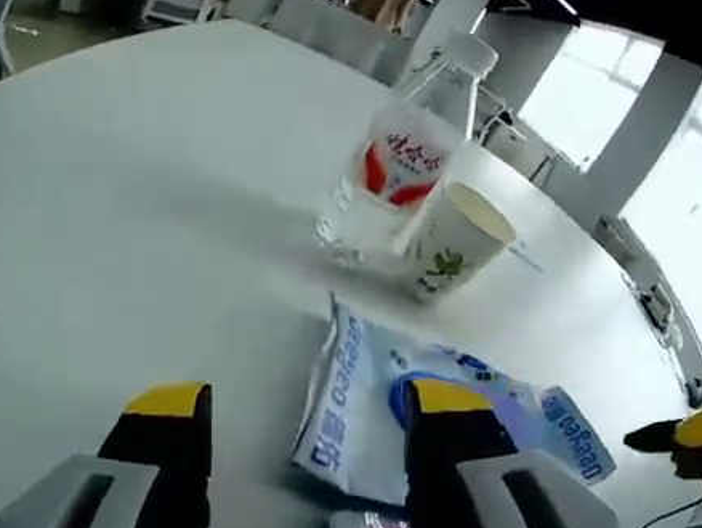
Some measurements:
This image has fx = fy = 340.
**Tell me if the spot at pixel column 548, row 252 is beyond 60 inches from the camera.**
no

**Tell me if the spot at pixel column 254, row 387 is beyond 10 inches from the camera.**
no

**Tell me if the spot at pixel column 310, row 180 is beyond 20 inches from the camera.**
no

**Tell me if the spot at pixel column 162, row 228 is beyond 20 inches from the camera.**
no

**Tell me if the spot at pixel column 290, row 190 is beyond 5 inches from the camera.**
yes

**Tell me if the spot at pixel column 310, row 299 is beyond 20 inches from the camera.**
no

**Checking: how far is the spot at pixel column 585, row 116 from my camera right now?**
~107.2 inches

